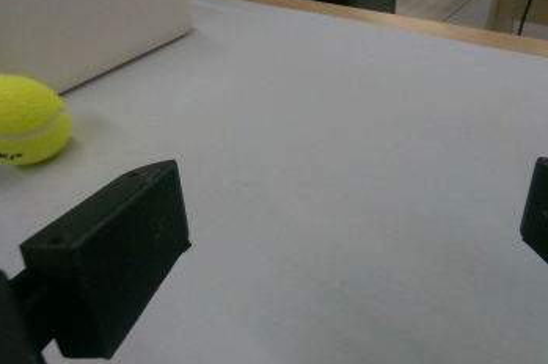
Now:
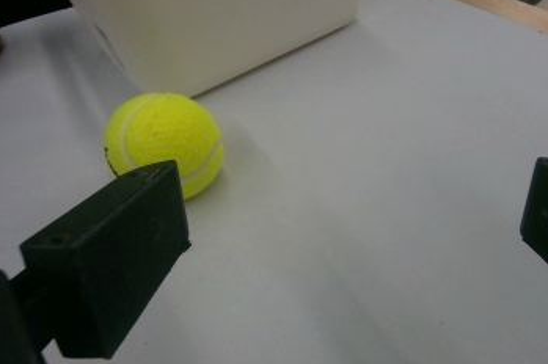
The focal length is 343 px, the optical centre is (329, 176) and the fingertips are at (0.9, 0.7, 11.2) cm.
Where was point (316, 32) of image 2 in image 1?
[156, 39]
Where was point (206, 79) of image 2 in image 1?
[55, 80]
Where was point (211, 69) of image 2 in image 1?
[58, 72]
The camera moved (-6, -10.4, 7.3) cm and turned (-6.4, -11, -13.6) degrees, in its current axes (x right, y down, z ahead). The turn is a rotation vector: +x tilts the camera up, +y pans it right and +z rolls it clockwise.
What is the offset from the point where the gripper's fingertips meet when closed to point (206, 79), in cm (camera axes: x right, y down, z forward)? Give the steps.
In image 1: (55, 80)
Lens distortion: small
Without the rotation = (55, 80) rotated by (6.4, 11, 13.6) degrees = (171, 0)
Disparity in y = 0 - 79 = -79 px
Pixels from centre = 0 - 176 = -176 px
Depth = (focal length * move down - pixels from centre * move ahead) / disparity = (343 * (-10.4) - (-176) * 7.3) / (-79) = (-3567.2 - (-1284.8)) / (-79) = -2282.4 / (-79) = 28.9 cm
Right of the camera = (x - centre x) * depth / focal length = (206 - 329) * 28.9 / 343 = -10.4 cm
Down from the camera = (y - centre y) * depth / focal length = (79 - 176) * 28.9 / 343 = -8.2 cm
Offset = (right, down, depth) - fingertips = (-10.4, -8.2, 28.9) - (0.9, 0.7, 11.2) = (-11.3, -8.9, 17.7) cm
Between the fingers? no
